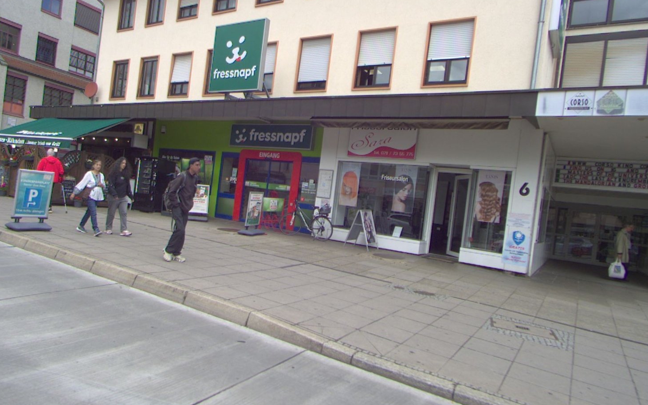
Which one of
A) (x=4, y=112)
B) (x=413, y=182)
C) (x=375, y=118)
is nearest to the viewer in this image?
(x=375, y=118)

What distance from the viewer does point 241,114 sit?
12.5 m

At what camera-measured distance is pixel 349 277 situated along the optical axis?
7.92 m

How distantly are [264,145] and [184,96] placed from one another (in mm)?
4727

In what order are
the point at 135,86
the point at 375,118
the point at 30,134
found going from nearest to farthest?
the point at 375,118, the point at 30,134, the point at 135,86

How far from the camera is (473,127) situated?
9.76 meters

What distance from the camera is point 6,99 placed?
25232 mm

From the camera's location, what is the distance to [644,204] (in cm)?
1484

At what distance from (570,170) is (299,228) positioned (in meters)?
8.11

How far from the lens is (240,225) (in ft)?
46.7

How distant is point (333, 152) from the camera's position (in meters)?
13.0

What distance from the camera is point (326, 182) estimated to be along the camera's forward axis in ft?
42.9

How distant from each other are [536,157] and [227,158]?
1003cm

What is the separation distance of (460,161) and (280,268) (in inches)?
228

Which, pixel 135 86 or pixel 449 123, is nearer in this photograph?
pixel 449 123

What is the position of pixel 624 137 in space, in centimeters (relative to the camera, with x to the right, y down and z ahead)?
(667, -140, 1036)

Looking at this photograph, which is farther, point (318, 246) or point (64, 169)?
point (64, 169)

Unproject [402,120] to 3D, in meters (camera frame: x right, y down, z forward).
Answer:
(1.85, -1.87, 10.60)

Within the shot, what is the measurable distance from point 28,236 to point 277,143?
8.05m

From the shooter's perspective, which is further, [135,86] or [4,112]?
[4,112]

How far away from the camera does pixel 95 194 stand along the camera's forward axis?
28.9ft

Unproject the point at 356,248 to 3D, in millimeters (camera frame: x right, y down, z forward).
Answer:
(840, 1174, 11708)

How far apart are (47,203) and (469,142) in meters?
9.70
